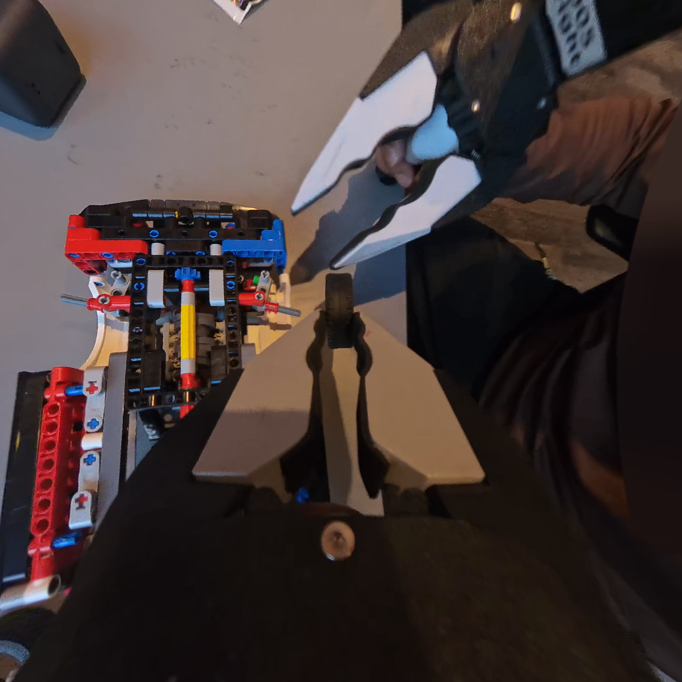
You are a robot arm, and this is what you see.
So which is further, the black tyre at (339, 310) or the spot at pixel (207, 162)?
the spot at pixel (207, 162)
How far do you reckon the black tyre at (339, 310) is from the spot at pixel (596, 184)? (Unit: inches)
~13.5 in
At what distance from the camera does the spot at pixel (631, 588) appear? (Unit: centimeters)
~23.3 cm
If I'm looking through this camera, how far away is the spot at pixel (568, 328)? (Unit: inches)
~13.4 in
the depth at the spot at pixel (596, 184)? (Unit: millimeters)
~298 mm
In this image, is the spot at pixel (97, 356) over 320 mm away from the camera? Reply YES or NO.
NO
